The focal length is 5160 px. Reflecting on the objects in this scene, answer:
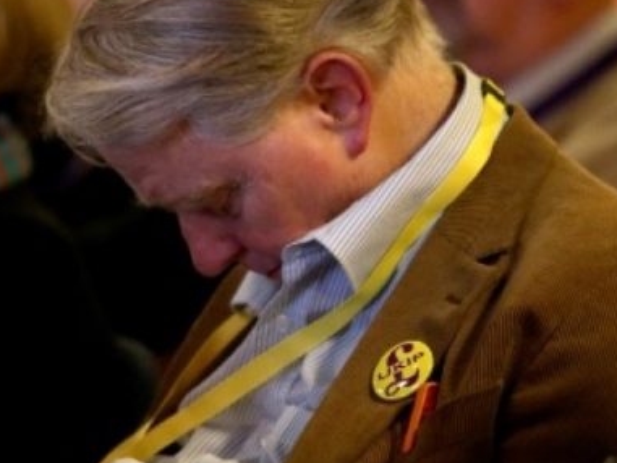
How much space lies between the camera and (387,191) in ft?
18.7

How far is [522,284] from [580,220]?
171mm

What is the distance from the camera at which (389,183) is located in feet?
18.7

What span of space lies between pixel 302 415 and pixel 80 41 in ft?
1.57

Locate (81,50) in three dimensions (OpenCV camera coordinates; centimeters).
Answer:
(-25, -20, 566)

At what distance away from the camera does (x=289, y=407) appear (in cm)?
571

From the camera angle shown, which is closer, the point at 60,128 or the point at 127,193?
the point at 60,128

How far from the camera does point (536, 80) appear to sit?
8982 millimetres

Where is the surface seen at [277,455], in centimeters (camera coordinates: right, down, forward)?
(-3, 25, 564)

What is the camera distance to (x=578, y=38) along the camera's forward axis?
9.13m

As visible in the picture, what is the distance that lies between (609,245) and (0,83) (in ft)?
7.40

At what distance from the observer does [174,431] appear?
583 cm

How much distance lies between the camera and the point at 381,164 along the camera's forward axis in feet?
18.7

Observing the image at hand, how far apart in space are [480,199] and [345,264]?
165mm

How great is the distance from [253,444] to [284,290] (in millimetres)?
188

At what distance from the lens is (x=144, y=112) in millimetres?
5547

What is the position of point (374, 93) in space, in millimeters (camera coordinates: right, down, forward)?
(73, -152, 5664)

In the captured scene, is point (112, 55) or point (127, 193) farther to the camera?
point (127, 193)

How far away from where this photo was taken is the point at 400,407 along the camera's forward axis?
5400 millimetres

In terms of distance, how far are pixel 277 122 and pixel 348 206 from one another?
0.16 meters
